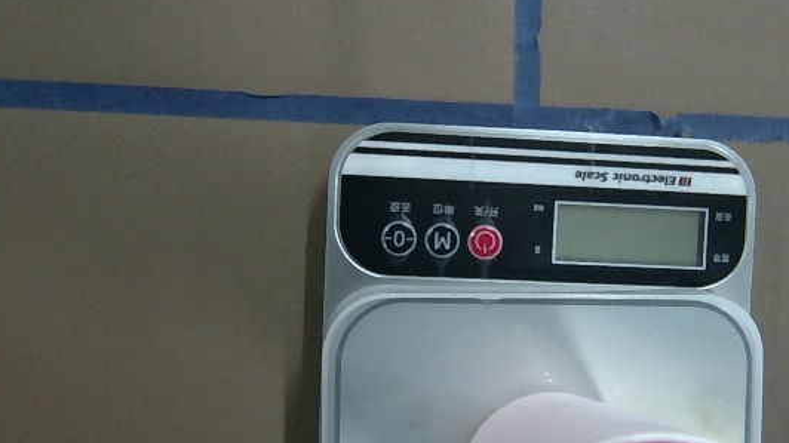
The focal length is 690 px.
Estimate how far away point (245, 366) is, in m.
0.247
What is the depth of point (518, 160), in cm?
23.4
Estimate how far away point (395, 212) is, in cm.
23.1
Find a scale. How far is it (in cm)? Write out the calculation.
Position in the image: (507, 264)
Endpoints: (324, 359), (761, 374)
Size in pixels = √((761 - 324)² + (374 - 359)²) = 437 px
Physical size ≈ 14.3 cm
Depth = focal length × physical size / size in pixels = 690 × 14.3 / 437 = 22.6 cm
